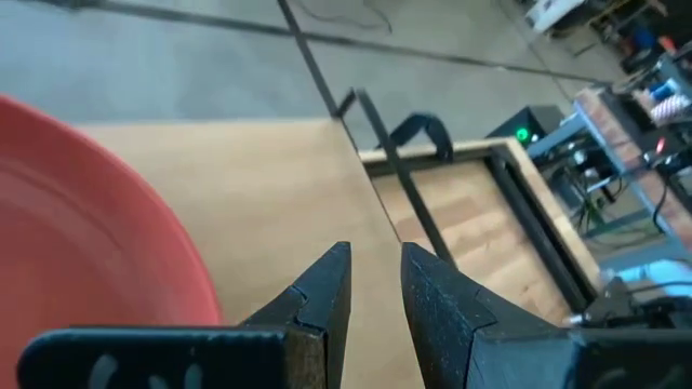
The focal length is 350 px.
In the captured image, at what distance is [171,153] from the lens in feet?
0.62

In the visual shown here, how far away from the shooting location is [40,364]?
0.04m

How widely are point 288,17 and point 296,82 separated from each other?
50.7cm

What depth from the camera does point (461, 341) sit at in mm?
63

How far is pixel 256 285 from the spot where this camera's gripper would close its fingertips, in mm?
94

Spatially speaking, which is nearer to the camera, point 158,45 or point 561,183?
point 158,45

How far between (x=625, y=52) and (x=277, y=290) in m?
7.07

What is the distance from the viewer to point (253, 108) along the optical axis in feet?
5.15

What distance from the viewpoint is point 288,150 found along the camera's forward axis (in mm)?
231

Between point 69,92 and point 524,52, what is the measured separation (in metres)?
4.33

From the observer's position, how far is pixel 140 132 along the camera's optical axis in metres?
0.18

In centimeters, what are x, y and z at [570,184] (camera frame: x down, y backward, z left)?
(-8.5, -221.1, -141.3)

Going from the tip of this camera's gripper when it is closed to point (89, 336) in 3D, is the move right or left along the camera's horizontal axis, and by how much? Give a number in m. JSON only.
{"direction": "left", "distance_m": 0.035}

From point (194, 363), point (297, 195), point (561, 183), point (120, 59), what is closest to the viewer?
point (194, 363)

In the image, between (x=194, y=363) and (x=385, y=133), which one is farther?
(x=385, y=133)

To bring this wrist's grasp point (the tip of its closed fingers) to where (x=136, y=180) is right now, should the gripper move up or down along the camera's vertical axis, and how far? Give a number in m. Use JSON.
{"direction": "up", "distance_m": 0.025}

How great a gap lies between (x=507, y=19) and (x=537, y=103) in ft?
4.99

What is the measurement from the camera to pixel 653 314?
506 millimetres

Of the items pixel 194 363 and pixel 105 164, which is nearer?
pixel 194 363

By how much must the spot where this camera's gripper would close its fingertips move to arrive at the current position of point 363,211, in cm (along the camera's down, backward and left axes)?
(-1.0, -13.1, -0.1)

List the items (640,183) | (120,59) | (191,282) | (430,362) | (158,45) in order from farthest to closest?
(158,45) > (120,59) > (640,183) > (191,282) > (430,362)

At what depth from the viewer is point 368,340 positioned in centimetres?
19.7

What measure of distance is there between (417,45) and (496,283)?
252.7 centimetres

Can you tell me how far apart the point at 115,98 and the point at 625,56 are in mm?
6770

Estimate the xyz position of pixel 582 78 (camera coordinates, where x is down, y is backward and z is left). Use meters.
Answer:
(-1.650, -4.793, -3.236)

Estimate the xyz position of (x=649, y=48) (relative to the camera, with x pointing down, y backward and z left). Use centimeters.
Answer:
(-220.3, -510.5, -443.2)

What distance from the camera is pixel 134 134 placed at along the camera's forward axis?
18.2 centimetres
